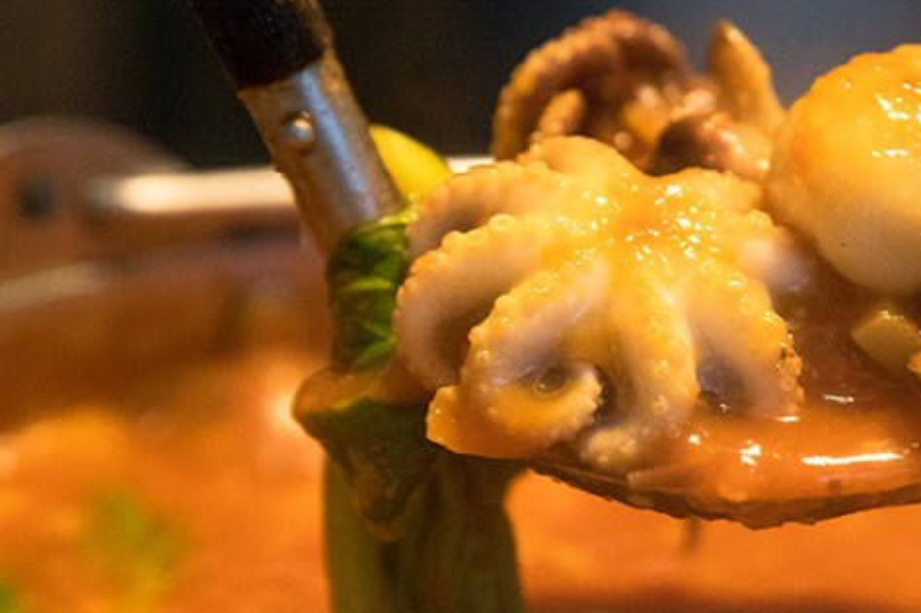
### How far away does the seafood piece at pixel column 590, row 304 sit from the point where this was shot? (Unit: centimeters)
Maybe 37 cm.

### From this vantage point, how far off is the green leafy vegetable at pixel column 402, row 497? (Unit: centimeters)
Somewhere near 41 cm.

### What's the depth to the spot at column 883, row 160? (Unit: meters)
That's 0.38 m.

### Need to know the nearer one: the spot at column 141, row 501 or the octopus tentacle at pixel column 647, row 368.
That's the octopus tentacle at pixel column 647, row 368.

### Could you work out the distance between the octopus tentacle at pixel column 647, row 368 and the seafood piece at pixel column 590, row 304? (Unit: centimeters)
Approximately 1 cm.

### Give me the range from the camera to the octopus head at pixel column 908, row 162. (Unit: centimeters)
About 38 cm from the camera.

